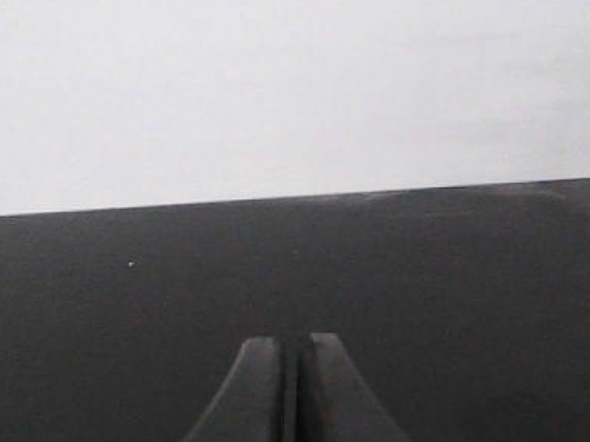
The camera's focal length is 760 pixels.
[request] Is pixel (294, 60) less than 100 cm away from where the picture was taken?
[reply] Yes.
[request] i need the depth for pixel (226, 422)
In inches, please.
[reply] Pixel (226, 422) sits about 3.5 in away.
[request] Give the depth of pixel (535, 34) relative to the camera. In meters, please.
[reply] It's 0.794 m away.
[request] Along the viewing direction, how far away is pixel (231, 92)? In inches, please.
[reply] Somewhere near 31.1 in.
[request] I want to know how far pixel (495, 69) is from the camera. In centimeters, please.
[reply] 81.0 cm or so.
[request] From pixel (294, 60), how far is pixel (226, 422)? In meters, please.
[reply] Roughly 0.716 m in a straight line.
